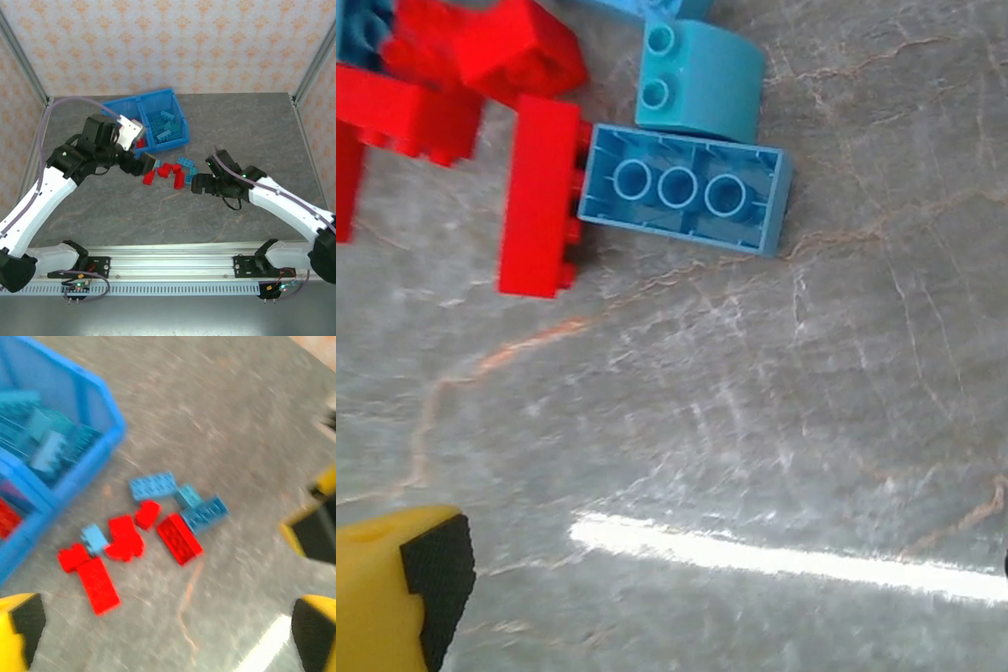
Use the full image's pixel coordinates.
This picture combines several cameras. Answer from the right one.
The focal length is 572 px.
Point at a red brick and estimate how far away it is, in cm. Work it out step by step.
Location: (544, 194)
Opposite edges: (534, 297), (556, 101)
Apparent span = sqrt((556 - 534)^2 + (297 - 101)^2) = 197 px
Physical span ≈ 6.4 cm
Depth = focal length * physical span / apparent span = 572 * 6.4 / 197 = 18.6 cm
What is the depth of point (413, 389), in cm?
23.9
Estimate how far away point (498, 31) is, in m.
0.185
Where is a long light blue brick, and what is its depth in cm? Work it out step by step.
Location: (680, 187)
Opposite edges: (587, 166), (785, 205)
Apparent span = sqrt((785 - 587)^2 + (205 - 166)^2) = 202 px
Physical span ≈ 6.6 cm
Depth = focal length * physical span / apparent span = 572 * 6.6 / 202 = 18.7 cm
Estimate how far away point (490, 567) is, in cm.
23.2
